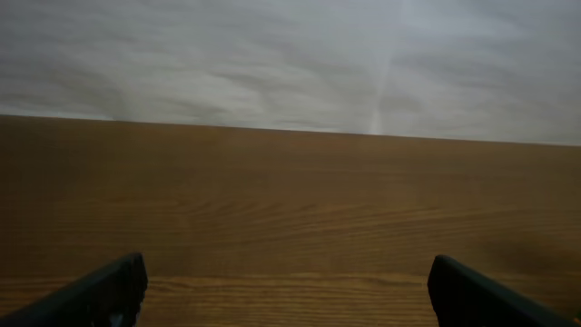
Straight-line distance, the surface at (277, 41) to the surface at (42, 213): 455 mm.
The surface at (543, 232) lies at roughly 414 mm from the camera.
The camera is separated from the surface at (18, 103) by 575 mm.
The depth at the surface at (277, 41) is 557 mm.
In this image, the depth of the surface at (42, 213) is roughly 358 mm.
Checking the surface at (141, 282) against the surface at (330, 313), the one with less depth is the surface at (141, 282).
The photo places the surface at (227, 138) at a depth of 588 mm.
